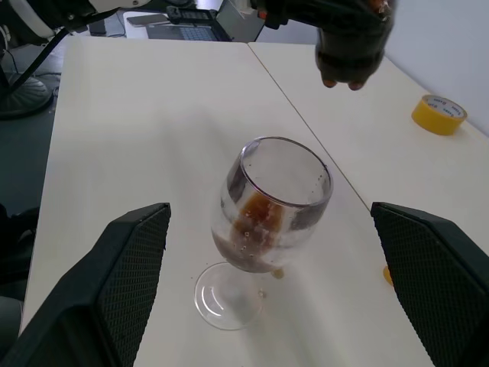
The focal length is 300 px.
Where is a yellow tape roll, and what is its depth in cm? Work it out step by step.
Pixel: (438, 114)
Edges: (418, 103), (459, 127)
Span in the image = √((459 − 418)² + (127 − 103)²) = 48 px
Physical span ≈ 8.4 cm
Depth = focal length × physical span ÷ span in the image = 300 × 8.4 ÷ 48 = 52.5 cm
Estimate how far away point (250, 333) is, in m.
0.278
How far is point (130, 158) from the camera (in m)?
0.398
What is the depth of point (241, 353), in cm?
26.5
